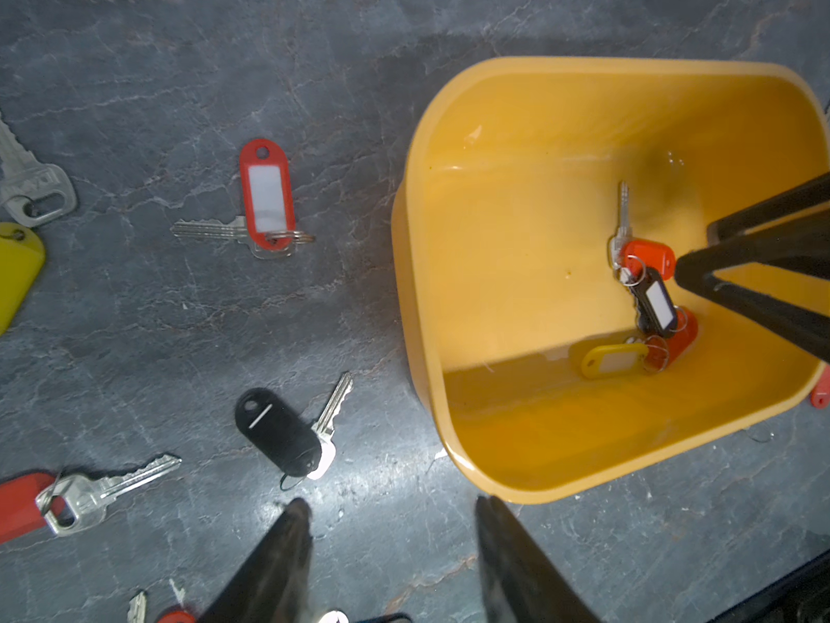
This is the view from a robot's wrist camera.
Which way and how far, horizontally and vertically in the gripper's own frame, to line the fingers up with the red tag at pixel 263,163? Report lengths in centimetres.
left by 6.2 and up by 7.3
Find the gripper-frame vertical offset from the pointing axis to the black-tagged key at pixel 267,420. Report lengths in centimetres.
down by 3.3
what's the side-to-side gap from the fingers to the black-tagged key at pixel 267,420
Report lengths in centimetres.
left by 6.2
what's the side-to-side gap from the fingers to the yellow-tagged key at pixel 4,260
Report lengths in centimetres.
left by 15.6
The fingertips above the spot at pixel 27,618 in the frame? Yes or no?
yes
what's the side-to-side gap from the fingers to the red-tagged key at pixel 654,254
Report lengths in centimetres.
right by 17.0
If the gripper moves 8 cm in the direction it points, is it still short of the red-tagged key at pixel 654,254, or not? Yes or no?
yes
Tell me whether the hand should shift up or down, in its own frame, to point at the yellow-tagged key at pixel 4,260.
up
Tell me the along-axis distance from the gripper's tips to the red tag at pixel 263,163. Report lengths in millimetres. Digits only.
117
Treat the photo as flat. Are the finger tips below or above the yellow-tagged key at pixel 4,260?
below
